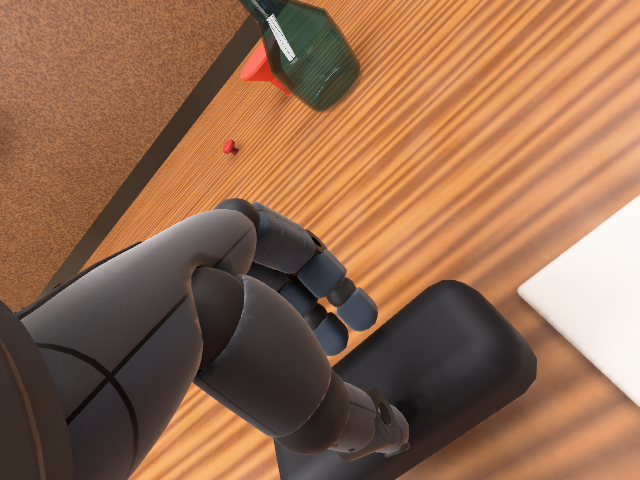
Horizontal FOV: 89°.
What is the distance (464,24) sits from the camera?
0.36 meters

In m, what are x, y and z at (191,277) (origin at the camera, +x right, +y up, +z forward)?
(-0.028, -0.008, 0.071)

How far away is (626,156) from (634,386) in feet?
0.43

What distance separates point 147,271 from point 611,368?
19.7 centimetres

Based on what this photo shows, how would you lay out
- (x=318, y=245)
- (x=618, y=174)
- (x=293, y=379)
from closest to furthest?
(x=293, y=379) < (x=318, y=245) < (x=618, y=174)

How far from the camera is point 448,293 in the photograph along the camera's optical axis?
5.41 inches

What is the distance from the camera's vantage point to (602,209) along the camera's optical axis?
190 millimetres

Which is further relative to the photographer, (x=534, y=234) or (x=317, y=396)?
(x=534, y=234)

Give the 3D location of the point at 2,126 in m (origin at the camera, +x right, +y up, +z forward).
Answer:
(-1.230, 0.440, 1.263)

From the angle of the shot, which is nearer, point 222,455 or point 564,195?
point 564,195

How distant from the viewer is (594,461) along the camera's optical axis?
0.480ft

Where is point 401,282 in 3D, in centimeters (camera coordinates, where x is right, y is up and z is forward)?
(6.5, -3.4, 26.0)

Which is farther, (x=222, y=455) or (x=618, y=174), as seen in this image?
(x=222, y=455)

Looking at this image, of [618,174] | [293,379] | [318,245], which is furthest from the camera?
[618,174]

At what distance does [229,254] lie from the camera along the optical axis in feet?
0.28

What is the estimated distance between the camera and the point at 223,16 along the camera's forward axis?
1268mm

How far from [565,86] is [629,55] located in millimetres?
36

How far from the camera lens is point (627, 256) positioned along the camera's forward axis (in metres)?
0.17

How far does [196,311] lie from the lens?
65 mm

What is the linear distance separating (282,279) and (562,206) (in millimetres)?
184

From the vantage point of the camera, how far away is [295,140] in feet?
1.71

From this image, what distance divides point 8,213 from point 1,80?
57.8cm
